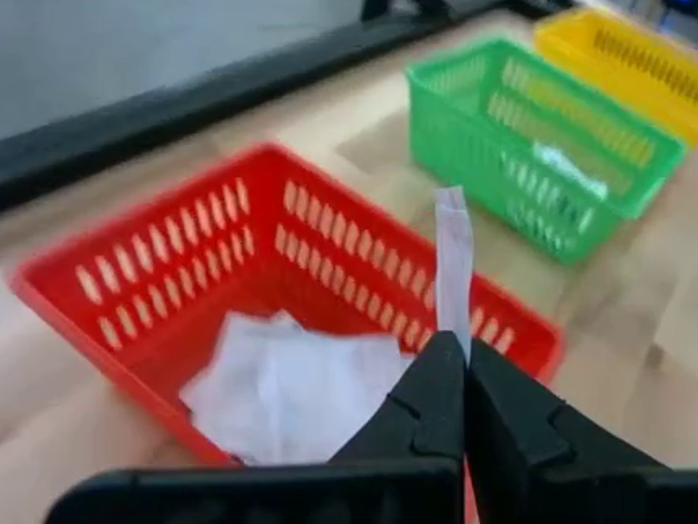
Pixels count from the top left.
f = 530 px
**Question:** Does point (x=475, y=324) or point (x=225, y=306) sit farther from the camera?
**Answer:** point (x=225, y=306)

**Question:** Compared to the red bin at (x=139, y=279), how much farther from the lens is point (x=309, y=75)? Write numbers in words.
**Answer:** sixteen centimetres

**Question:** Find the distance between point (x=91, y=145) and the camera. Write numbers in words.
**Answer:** twenty-eight centimetres

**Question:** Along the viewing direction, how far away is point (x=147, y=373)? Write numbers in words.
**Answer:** twenty-one centimetres

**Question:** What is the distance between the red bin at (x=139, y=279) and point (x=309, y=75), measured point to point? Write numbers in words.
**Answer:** twenty-one centimetres

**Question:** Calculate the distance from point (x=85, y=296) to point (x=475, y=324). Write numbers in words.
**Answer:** fourteen centimetres

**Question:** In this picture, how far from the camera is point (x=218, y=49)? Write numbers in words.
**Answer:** one hundred eighty-six centimetres

